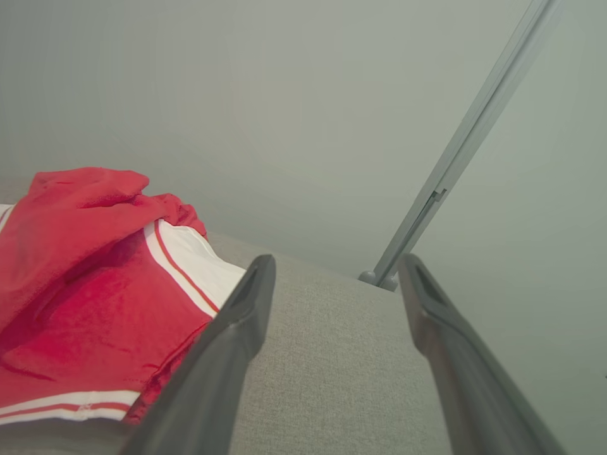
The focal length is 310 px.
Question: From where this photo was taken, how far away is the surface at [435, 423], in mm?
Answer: Estimated at 271 mm.

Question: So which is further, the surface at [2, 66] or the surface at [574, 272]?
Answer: The surface at [574, 272] lies farther out.

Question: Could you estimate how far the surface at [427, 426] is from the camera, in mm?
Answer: Close to 264 mm.

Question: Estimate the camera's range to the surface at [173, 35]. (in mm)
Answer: It's about 537 mm away.

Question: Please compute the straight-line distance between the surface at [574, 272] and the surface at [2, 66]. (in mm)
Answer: Looks like 1345 mm.

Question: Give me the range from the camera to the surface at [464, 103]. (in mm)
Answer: About 576 mm from the camera.

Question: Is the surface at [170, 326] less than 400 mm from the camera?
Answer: yes

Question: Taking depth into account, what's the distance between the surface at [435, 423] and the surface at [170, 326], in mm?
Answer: It's about 242 mm.

